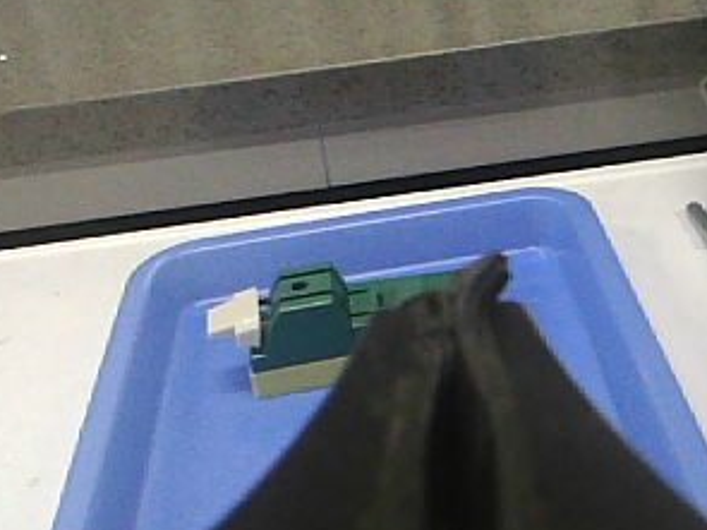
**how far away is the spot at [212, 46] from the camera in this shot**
796 millimeters.

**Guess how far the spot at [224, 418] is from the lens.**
586 millimeters.

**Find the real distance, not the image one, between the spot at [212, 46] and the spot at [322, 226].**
189 millimeters.

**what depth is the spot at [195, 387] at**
614 millimeters.

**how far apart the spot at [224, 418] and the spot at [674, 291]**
240 millimeters.

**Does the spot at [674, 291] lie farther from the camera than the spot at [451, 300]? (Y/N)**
Y.

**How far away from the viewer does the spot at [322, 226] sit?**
680 millimeters.

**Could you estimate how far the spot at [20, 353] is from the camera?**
675 millimeters.

